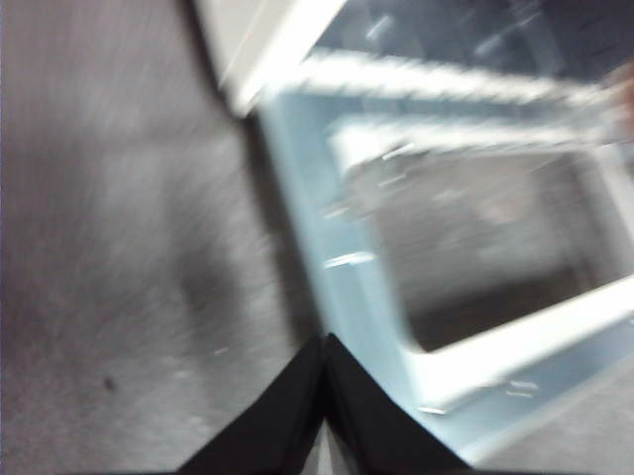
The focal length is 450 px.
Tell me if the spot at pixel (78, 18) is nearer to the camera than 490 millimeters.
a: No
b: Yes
b
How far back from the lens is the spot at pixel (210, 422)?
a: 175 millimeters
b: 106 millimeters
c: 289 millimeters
a
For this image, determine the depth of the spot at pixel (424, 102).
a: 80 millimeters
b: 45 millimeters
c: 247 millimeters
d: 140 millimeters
c
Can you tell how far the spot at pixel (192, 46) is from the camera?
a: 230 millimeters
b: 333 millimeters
a
